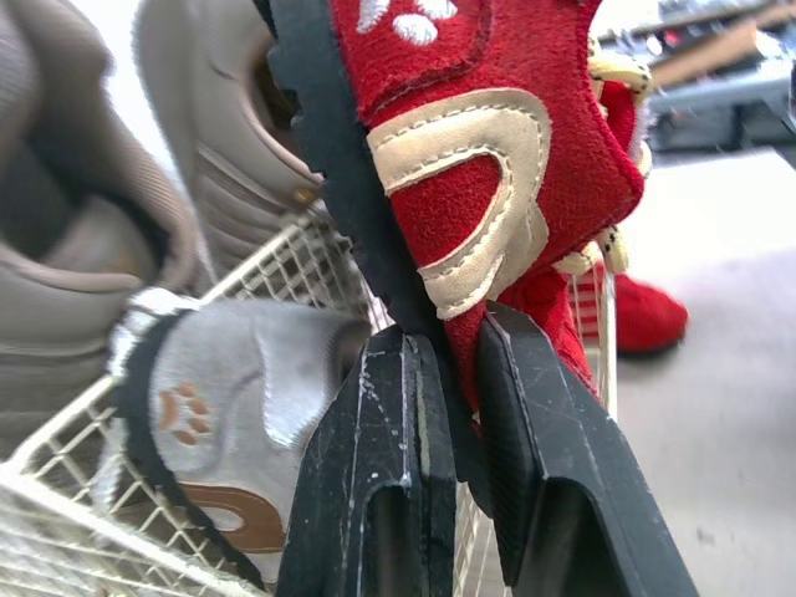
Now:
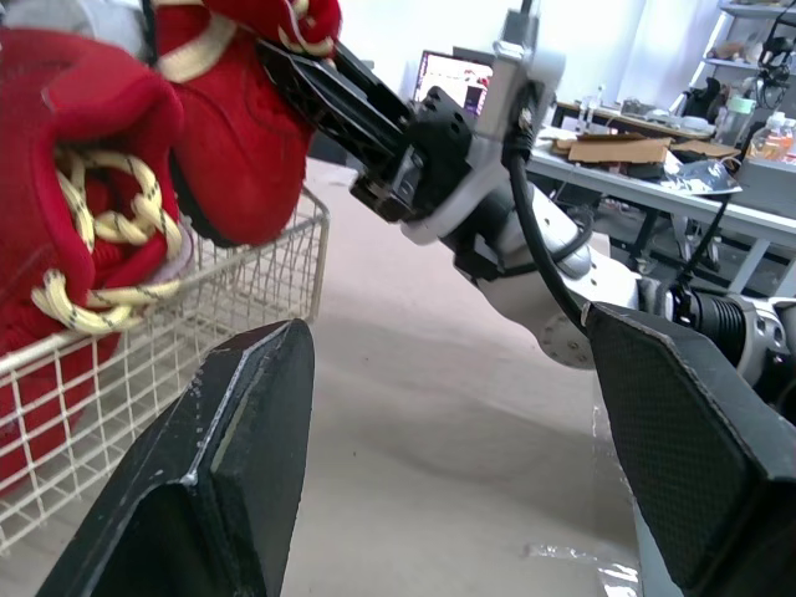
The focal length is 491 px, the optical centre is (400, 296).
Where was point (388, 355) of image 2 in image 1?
[684, 361]
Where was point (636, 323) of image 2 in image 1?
on the gripper
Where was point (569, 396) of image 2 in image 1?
out of view
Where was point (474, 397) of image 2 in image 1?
out of view
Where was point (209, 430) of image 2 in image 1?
on the gripper
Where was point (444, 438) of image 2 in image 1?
out of view
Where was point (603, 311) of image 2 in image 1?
on the gripper
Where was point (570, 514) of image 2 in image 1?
out of view
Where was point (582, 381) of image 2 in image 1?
out of view
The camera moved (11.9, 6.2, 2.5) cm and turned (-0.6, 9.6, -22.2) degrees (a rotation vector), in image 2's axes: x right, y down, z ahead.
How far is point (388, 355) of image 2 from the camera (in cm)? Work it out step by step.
Match in image 1: (684, 361)
Lens distortion: small
Corrected for the turn = (684, 361) rotated by (0.6, -9.6, 22.2) degrees = (544, 431)
Parallax in x = 544 − 388 = 156 px
Pixels from centre = 544 − 400 = 144 px
Depth = (focal length × move right − pixels from centre × move ahead) ÷ parallax = (491 × 11.9 − 144 × 2.5) ÷ 156 = (5842.9 − 360) ÷ 156 = 5482.9 ÷ 156 = 35.1 cm
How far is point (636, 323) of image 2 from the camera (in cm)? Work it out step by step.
Match in image 1: it moves with the camera, so can't triangulate
Estimated depth ≈ 8.2 cm
